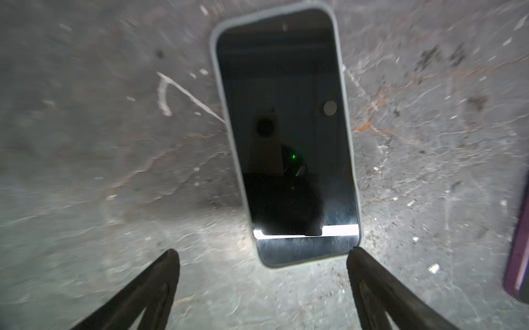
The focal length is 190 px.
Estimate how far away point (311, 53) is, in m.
0.117
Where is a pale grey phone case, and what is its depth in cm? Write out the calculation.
Pixel: (213, 47)
Endpoints: (229, 146), (349, 123)
Apparent span = sqrt((349 - 229)**2 + (146 - 123)**2) = 122 px
Actual span ~ 8.1 cm
Depth = focal length * actual span / apparent span = 190 * 8.1 / 122 = 12.6 cm
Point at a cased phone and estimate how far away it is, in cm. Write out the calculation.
Pixel: (286, 137)
Endpoints: (230, 146), (348, 123)
Apparent span = sqrt((348 - 230)**2 + (146 - 123)**2) = 120 px
Actual span ~ 8.1 cm
Depth = focal length * actual span / apparent span = 190 * 8.1 / 120 = 12.8 cm
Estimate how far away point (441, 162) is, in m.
0.128
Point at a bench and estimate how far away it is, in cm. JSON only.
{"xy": [100, 143], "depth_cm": 12.4}
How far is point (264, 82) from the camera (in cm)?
12.0
